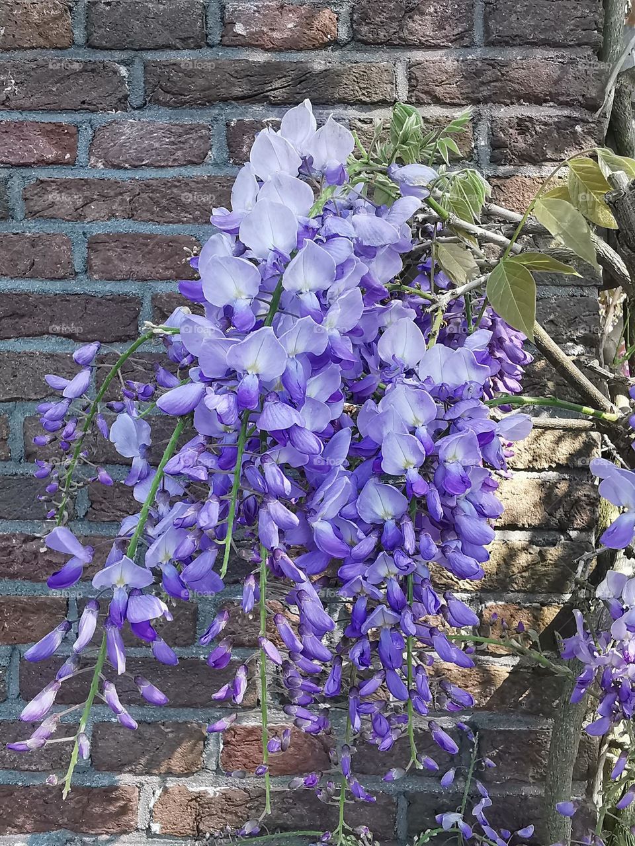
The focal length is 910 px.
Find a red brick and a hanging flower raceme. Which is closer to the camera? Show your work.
Red brick: at (266, 82), depth ≈ 83.4 cm
Hanging flower raceme: at (302, 462), depth ≈ 55.2 cm
Compare the depths: 55.2 < 83.4
Answer: hanging flower raceme
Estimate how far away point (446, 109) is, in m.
0.841
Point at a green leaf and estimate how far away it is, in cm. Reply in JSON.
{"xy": [513, 295], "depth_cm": 58.4}
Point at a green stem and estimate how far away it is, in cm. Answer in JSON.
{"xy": [102, 647], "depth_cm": 56.3}
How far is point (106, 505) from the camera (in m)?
0.847
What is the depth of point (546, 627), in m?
0.856
